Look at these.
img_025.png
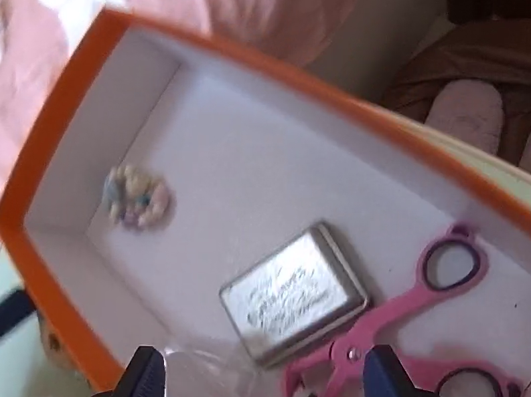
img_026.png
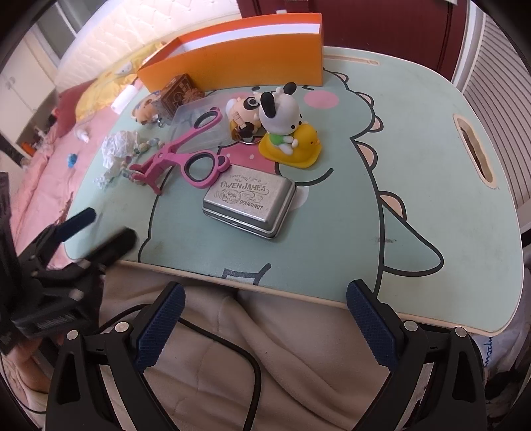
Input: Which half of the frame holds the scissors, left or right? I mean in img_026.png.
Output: left
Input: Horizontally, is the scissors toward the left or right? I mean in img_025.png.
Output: right
